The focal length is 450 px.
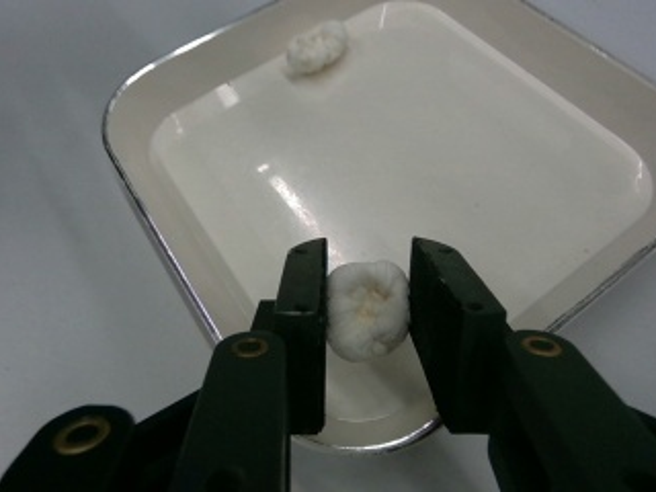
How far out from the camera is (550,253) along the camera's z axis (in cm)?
13.0

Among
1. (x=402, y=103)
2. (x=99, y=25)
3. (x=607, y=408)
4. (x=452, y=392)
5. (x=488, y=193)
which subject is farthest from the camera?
(x=99, y=25)

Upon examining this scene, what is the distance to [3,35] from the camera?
0.20 m

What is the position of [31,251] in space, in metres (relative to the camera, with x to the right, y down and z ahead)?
(-0.099, 0.002, 0.147)

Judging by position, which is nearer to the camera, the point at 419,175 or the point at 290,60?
the point at 419,175

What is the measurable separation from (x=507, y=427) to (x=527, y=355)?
11 mm

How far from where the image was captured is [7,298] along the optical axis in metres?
0.14

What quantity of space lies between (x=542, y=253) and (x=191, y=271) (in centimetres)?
10.6

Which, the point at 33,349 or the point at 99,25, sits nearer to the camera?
the point at 33,349

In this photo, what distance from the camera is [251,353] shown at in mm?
66

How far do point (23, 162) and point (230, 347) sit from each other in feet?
0.48

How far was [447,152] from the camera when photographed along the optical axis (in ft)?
0.49

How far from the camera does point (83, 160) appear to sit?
165 mm

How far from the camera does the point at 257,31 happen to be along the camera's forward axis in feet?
0.56

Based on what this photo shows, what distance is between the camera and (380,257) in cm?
13.4

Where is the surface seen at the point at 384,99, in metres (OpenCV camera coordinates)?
(0.021, -0.054, 0.165)

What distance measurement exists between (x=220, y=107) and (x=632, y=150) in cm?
14.4
